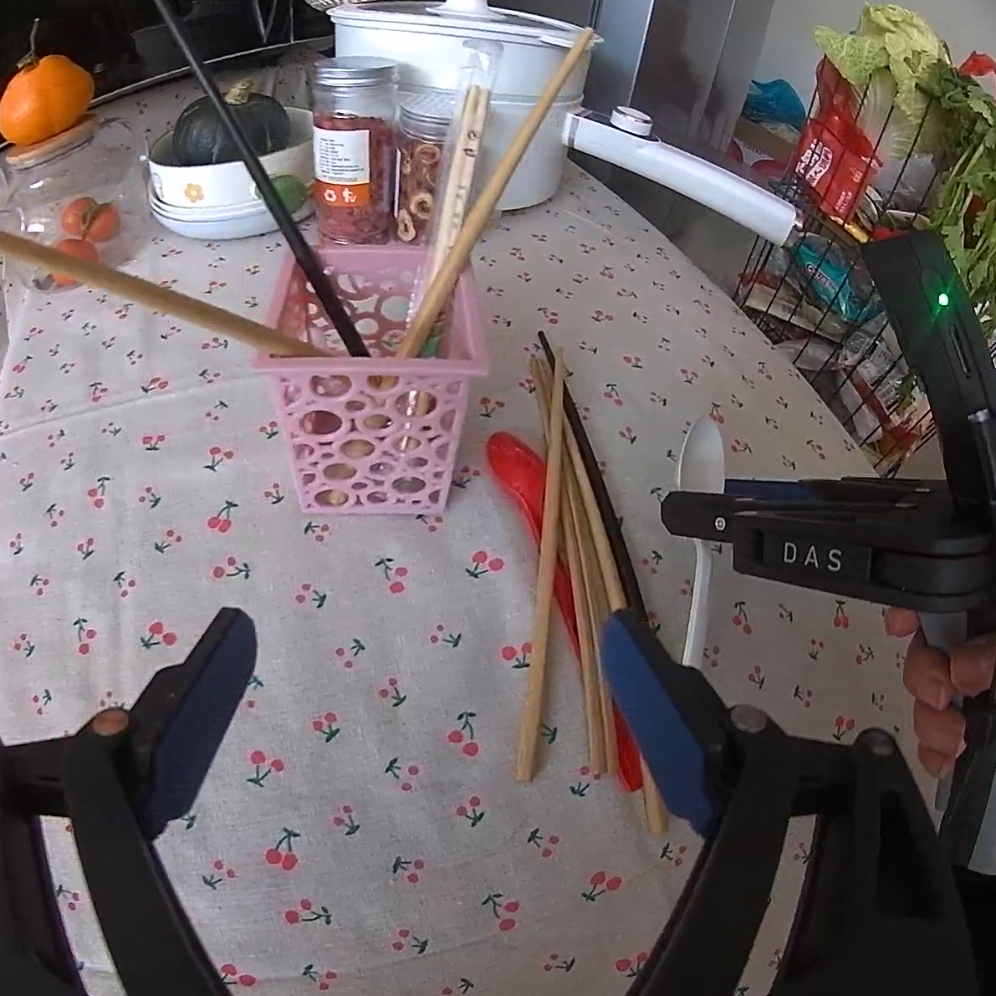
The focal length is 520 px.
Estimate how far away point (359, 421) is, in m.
0.184
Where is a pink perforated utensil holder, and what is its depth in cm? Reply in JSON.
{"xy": [372, 431], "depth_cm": 19.0}
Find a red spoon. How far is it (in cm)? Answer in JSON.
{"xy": [512, 462], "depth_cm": 25.6}
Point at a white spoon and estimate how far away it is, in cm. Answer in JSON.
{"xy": [702, 469], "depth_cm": 21.6}
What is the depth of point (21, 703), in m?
0.167
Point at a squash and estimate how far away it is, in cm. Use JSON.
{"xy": [200, 140], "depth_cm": 30.3}
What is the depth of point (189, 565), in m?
0.218
